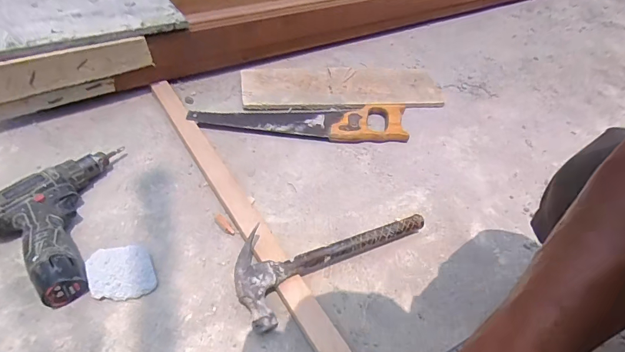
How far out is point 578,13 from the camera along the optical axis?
129.4 cm

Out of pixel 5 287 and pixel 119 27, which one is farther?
pixel 119 27

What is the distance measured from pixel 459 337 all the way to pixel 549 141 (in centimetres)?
49.5

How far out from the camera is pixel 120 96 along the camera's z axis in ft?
2.574

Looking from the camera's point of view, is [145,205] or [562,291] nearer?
[562,291]

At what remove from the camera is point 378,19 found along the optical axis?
3.395 feet

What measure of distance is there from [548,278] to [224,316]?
38.0cm

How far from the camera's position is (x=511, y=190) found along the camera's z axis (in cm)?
69.1

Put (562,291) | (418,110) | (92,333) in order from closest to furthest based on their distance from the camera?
(562,291)
(92,333)
(418,110)

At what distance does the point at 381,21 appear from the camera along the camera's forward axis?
3.434 feet

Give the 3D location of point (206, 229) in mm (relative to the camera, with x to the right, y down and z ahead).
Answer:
(-155, 79, 583)

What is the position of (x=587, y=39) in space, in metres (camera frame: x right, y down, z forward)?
(0.796, -0.396, 1.150)

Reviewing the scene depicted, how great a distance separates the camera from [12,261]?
1.694 feet

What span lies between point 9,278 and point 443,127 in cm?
74.1

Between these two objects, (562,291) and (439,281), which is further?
(439,281)

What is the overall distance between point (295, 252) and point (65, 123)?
1.637ft

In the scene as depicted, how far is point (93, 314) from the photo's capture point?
48.0 centimetres

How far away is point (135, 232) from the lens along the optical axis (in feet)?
1.867

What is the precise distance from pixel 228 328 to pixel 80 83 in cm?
51.7

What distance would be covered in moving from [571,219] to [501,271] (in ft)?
1.177

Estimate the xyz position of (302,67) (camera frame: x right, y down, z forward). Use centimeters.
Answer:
(-2.3, -23.9, 87.9)

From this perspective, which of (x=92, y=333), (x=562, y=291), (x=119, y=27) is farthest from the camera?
(x=119, y=27)

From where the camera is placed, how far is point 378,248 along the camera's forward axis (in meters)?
0.584
